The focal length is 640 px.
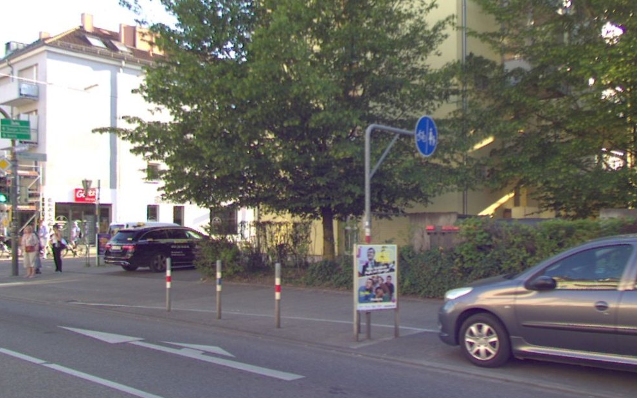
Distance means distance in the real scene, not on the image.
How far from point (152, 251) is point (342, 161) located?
907 centimetres

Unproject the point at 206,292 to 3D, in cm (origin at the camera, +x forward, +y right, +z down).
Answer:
(1407, -247, 201)

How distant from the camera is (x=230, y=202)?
15836 millimetres

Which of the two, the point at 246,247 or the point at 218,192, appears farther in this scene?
the point at 218,192

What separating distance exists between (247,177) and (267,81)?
3180mm

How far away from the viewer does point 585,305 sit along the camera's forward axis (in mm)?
6148

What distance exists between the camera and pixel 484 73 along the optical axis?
21.8m

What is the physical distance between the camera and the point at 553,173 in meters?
16.1

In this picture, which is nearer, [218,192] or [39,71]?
[218,192]

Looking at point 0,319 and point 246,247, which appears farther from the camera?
point 246,247

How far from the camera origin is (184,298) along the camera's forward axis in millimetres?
13224

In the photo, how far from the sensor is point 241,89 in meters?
12.9

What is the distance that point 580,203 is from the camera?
659 inches

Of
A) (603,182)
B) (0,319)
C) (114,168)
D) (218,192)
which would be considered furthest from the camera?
(114,168)

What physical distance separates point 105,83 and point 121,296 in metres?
31.4

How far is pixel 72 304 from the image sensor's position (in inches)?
490

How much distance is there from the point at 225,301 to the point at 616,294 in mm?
8084

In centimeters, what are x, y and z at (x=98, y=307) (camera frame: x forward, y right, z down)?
(1187, -410, 197)

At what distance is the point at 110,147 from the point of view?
42.1 m

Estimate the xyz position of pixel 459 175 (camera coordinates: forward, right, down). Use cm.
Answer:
(1411, 309, -51)

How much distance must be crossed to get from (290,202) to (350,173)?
1.63 meters

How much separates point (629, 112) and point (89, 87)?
3352 cm

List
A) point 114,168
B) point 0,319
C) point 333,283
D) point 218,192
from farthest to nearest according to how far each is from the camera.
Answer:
point 114,168
point 218,192
point 333,283
point 0,319
